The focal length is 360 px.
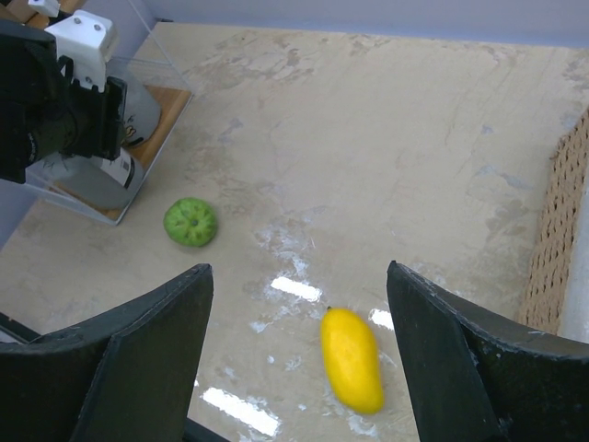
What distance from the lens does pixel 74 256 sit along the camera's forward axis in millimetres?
627

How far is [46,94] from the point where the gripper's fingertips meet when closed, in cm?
31.0

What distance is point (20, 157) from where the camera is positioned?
0.329 m

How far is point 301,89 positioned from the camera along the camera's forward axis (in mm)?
656

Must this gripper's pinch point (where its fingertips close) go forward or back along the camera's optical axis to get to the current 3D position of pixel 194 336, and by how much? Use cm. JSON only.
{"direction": "back", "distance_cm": 2.5}

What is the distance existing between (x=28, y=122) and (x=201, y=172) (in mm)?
321

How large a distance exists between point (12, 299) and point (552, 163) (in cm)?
87.9

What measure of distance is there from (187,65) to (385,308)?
2.107 feet

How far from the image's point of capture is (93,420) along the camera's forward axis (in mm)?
68

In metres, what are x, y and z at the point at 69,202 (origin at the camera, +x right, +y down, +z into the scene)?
(-0.388, -0.041, 0.599)

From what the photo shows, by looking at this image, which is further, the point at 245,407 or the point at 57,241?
the point at 57,241

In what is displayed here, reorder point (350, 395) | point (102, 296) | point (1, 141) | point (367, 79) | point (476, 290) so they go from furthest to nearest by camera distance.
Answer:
1. point (367, 79)
2. point (102, 296)
3. point (476, 290)
4. point (350, 395)
5. point (1, 141)

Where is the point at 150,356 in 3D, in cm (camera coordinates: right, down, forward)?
(-3.8, 3.3, 9.0)

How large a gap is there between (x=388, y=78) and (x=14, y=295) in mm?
752

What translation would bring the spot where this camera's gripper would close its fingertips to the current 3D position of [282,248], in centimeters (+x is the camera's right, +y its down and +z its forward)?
(-2.8, 1.4, 38.7)

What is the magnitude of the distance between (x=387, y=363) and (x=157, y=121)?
1.916ft

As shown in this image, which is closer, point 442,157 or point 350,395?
point 350,395

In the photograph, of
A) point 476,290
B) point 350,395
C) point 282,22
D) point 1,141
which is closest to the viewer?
point 1,141

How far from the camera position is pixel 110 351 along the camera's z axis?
0.236 feet

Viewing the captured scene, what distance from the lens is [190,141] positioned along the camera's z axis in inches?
26.37

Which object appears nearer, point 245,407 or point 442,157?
point 245,407

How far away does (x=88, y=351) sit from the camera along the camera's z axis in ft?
0.213

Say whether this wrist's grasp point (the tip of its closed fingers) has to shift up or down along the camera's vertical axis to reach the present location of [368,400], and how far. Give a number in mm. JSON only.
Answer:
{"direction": "down", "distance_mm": 171}

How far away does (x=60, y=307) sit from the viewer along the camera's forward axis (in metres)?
0.591

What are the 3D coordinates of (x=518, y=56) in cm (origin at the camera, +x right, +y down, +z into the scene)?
(34.7, -27.2, 57.2)

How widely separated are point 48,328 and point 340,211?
1.658ft

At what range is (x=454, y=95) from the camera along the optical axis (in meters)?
0.572
